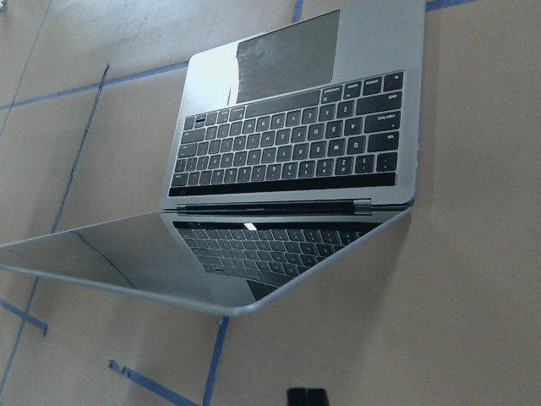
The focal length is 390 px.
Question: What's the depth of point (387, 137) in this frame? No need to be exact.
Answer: 13 inches

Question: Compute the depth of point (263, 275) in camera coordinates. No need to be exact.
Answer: 7 inches

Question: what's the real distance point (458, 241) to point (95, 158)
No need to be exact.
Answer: 21 inches

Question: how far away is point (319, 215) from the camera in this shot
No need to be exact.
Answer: 13 inches

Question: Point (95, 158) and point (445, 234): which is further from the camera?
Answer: point (95, 158)

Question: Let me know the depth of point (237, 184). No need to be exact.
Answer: 16 inches

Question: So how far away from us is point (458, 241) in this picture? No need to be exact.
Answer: 11 inches

